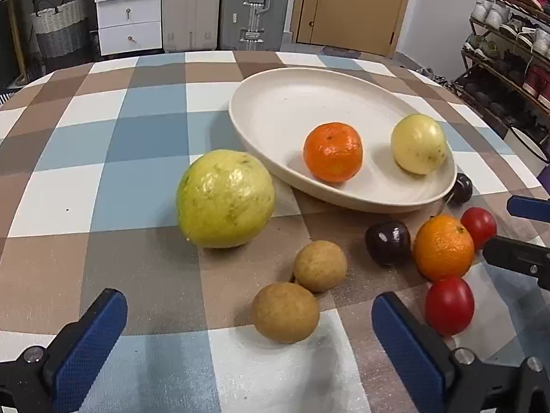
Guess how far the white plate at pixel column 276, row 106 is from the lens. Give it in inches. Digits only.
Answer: 10.4
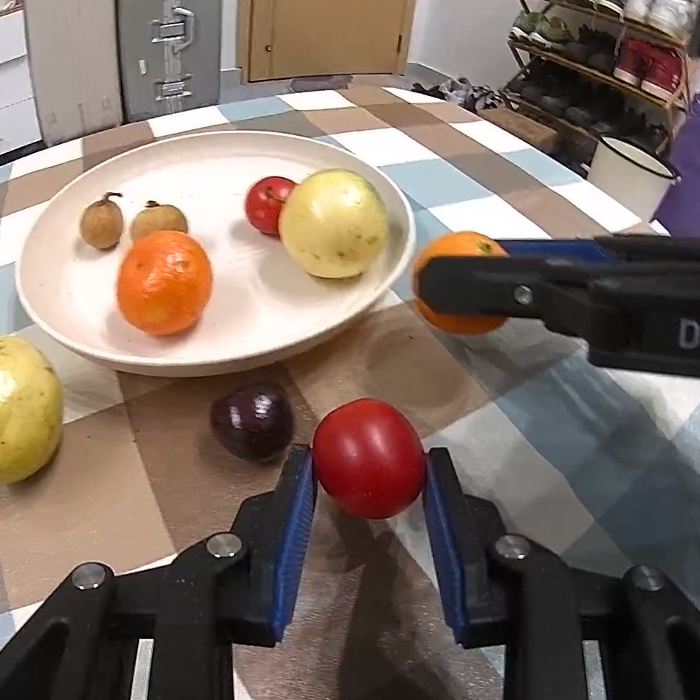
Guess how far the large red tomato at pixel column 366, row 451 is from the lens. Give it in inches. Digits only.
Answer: 4.3
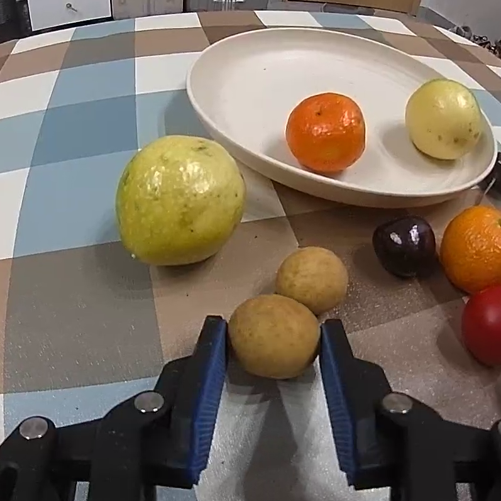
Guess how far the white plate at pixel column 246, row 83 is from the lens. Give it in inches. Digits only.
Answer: 10.1
